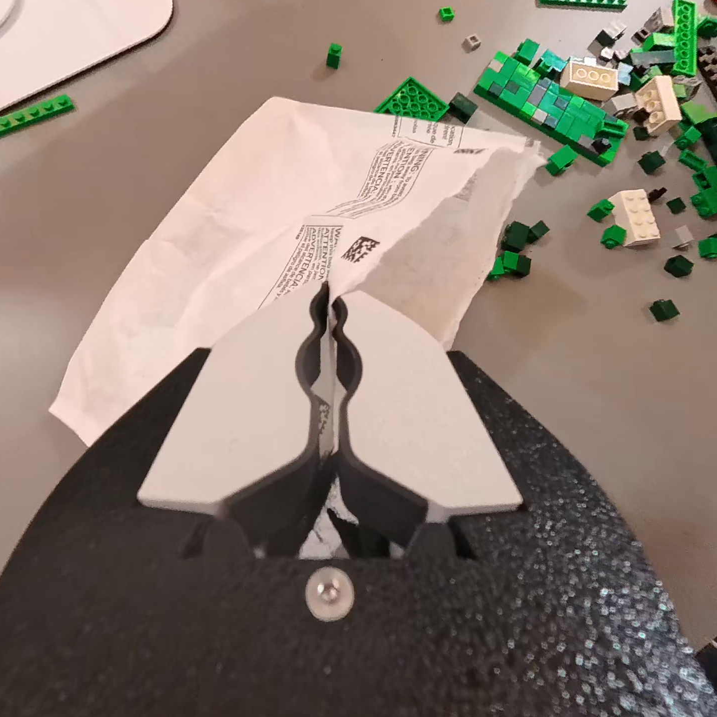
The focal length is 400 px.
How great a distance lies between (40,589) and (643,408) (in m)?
0.27

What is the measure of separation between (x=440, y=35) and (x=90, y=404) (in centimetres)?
30.7

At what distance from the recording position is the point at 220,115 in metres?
0.22

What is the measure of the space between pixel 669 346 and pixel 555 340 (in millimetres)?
69

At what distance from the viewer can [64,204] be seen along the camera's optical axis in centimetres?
19.6

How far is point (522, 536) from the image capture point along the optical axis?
66 millimetres

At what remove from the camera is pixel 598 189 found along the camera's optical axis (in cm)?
25.6

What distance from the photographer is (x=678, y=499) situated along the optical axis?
0.24 m

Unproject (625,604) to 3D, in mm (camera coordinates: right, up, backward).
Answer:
(34, -31, -60)

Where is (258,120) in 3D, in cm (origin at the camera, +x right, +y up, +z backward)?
(-6.0, 14.2, -21.8)

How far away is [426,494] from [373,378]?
0.03 metres

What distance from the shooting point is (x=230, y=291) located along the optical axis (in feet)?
0.65

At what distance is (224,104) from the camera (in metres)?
0.22

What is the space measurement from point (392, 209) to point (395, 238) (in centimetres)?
1.5

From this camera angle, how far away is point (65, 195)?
0.645ft

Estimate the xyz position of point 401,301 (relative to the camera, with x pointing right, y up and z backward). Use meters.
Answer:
(0.015, 0.024, -0.155)

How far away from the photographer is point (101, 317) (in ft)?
0.63

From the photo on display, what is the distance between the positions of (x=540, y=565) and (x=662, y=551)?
0.23m
